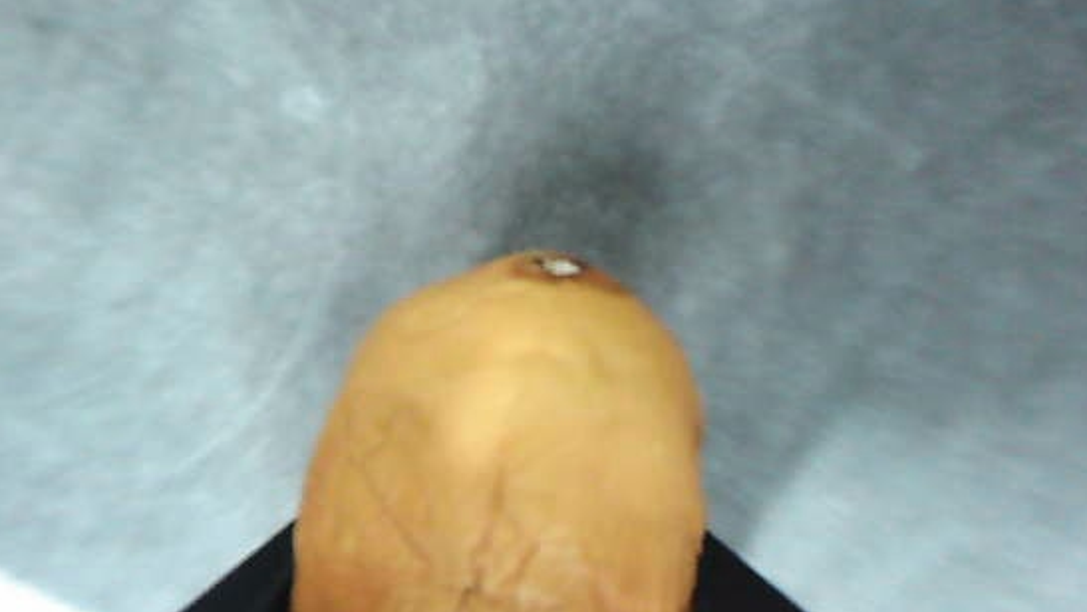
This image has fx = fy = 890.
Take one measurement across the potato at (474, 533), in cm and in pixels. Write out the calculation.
True size ≈ 4.2 cm
Endpoints: (299, 518), (697, 554)
Apparent size = √((697 - 299)² + (554 - 518)²) = 400 px
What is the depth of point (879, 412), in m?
0.142
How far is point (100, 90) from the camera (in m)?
0.144
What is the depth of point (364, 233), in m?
0.145
